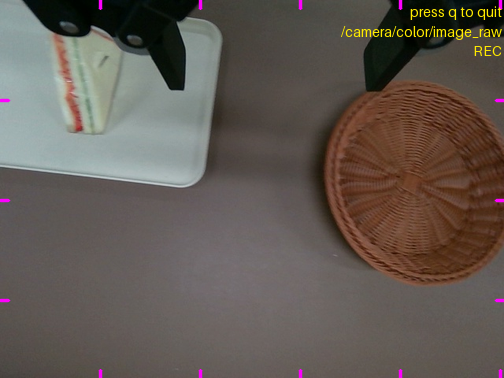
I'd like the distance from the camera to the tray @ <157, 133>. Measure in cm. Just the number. 44.9
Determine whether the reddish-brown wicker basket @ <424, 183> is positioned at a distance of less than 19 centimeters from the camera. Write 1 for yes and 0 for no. 0
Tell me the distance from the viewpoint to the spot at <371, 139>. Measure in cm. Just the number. 47.0
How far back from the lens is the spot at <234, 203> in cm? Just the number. 44.9
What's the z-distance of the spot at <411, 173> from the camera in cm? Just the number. 47.1
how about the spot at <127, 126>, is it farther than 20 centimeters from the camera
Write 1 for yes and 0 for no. 1
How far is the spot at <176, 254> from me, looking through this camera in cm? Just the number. 43.1
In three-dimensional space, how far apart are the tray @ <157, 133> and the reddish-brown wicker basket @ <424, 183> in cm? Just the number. 41.4
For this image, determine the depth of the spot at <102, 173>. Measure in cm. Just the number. 43.4
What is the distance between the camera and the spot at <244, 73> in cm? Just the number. 47.8
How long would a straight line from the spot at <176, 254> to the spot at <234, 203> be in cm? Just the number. 10.9
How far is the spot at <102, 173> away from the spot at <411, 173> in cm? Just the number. 46.1
